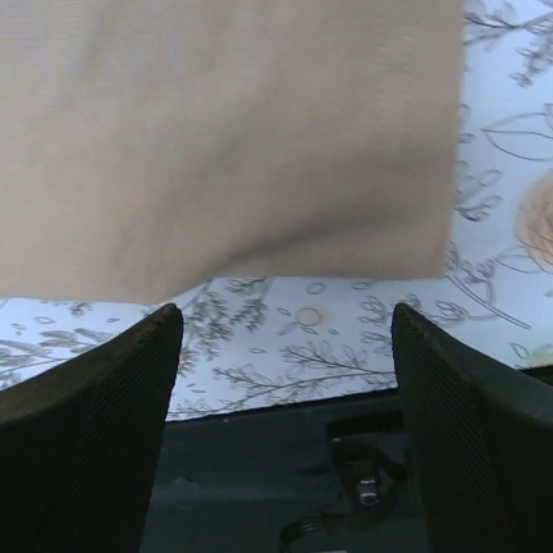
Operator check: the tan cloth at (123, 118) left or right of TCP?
For the tan cloth at (123, 118), it's left.
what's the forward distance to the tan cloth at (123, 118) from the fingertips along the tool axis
That'd be 0.046 m.
